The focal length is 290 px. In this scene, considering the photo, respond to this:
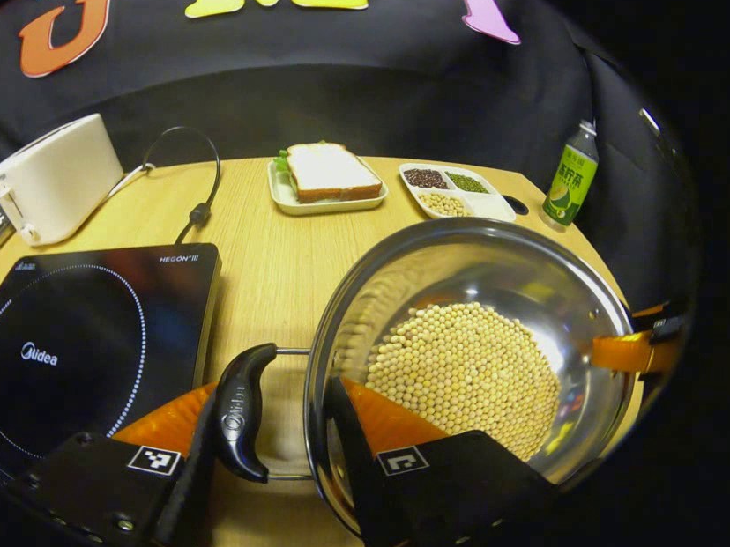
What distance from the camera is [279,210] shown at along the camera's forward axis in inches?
12.35

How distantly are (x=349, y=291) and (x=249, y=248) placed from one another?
155 mm

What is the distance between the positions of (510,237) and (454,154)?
464 millimetres

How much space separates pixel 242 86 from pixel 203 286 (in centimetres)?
44.0

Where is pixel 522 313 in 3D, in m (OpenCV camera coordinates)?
(0.151, 0.041, 0.233)

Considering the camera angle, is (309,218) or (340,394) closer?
(340,394)

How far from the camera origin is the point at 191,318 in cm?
14.9

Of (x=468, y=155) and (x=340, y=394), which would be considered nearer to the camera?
(x=340, y=394)

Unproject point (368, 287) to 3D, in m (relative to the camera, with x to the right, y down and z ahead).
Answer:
(0.003, 0.010, 0.171)

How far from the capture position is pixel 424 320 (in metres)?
0.218

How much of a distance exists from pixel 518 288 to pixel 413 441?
199 mm

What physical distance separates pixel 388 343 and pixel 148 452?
0.555 ft

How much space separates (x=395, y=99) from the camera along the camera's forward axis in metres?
0.450

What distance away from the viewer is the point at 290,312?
0.217m

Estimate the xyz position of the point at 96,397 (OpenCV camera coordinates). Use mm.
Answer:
(-144, 87, 90)

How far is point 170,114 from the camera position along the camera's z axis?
0.346 m

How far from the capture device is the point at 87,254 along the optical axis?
0.520ft

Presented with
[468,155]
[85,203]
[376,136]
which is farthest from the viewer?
[468,155]

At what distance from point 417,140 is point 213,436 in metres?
0.620

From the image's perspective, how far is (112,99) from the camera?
26.1 cm

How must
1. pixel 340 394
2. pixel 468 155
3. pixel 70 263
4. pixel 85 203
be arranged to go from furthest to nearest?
pixel 468 155 → pixel 85 203 → pixel 70 263 → pixel 340 394

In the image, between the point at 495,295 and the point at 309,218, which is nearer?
the point at 495,295

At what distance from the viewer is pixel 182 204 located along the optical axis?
300mm
